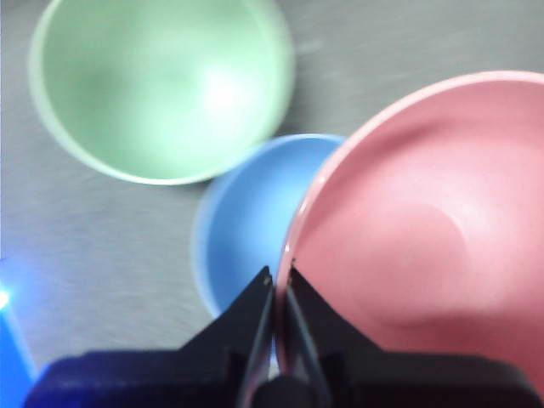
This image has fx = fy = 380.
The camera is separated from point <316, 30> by 33.1 cm.
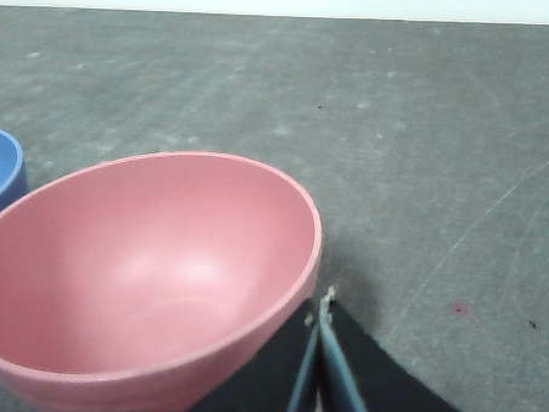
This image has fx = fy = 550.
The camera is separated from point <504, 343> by 26.7 cm.
